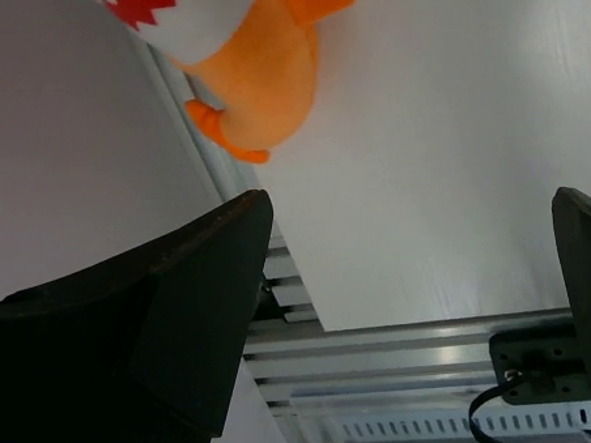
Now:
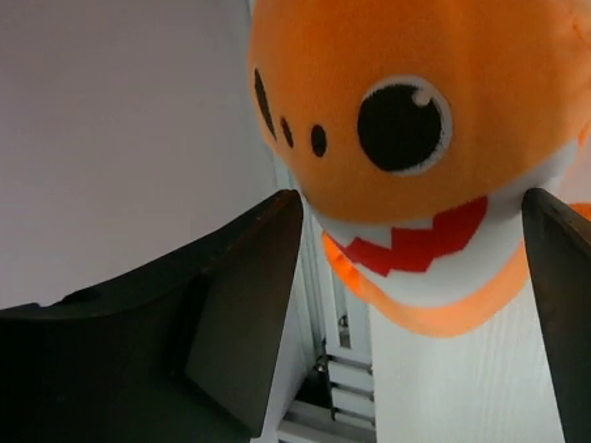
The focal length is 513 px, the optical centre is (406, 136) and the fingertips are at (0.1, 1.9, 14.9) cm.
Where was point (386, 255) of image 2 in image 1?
out of view
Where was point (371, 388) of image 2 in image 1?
[296, 268]
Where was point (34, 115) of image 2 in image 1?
out of view
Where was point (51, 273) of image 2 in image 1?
out of view
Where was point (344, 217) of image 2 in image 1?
out of view
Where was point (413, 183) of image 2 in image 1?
out of view
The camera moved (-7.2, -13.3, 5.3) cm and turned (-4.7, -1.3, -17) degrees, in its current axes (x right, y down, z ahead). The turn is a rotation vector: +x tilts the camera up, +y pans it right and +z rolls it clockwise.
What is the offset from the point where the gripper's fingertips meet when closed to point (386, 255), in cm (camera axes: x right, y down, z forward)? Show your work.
In image 1: out of view, so can't triangulate
Depth by eye ≈ 14.2 cm
Right of the camera = (x - centre x) · depth / focal length = (386 - 406) · 14.2 / 513 = -0.6 cm
Down from the camera = (y - centre y) · depth / focal length = (255 - 136) · 14.2 / 513 = 3.3 cm
From the fingertips = (right, down, depth) - fingertips = (-0.6, 3.3, 14.2) - (0.1, 1.9, 14.9) = (-0.7, 1.4, -0.7) cm
Would the fingertips close on that exact spot? yes
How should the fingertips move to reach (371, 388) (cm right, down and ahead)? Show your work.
In image 1: (296, 268)
Lens distortion: small
Corrected for the turn = (296, 268) rotated by (4.7, 1.3, 17) degrees = (283, 189)
Parallax in y = 189 - 388 = -199 px
Pixels from centre = 189 - 136 = 53 px
Depth = (focal length · move down - pixels from centre · move ahead) / parallax = (513 · (-13.3) - 53 · 5.3) / (-199) = (-6822.9 - 280.9) / (-199) = -7103.8 / (-199) = 35.7 cm
Right of the camera ≈ -2.5 cm
Down from the camera ≈ 17.7 cm
From the fingertips = (right, down, depth) - fingertips = (-2.5, 17.7, 35.7) - (0.1, 1.9, 14.9) = (-2.6, 15.8, 20.8) cm
Would the fingertips close on that exact spot? no
